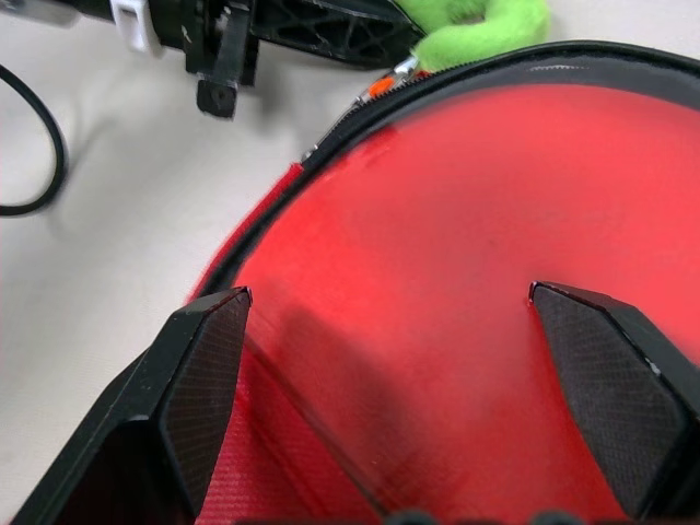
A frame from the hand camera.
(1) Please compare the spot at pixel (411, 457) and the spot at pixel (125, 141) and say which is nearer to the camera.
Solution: the spot at pixel (411, 457)
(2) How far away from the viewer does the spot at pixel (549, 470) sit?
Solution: roughly 8.6 centimetres
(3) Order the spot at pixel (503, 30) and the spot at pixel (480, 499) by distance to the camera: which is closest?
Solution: the spot at pixel (480, 499)
